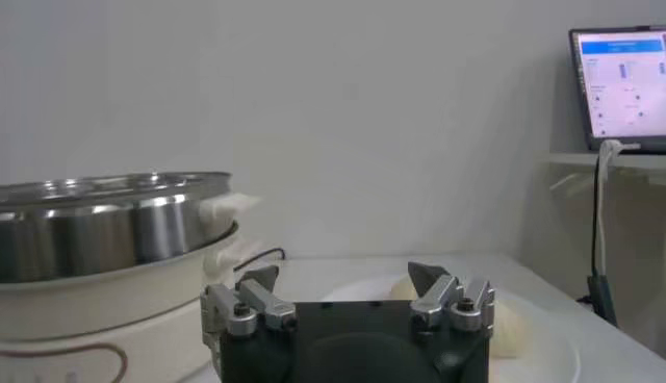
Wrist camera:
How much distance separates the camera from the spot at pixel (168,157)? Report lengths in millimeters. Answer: 763 mm
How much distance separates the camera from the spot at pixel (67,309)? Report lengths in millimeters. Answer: 320 mm
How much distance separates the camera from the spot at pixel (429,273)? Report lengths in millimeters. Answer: 206 mm
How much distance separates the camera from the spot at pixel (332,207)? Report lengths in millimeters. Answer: 790 mm
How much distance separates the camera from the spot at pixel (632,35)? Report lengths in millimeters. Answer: 734 mm
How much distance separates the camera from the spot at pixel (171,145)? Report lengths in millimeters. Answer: 759 mm
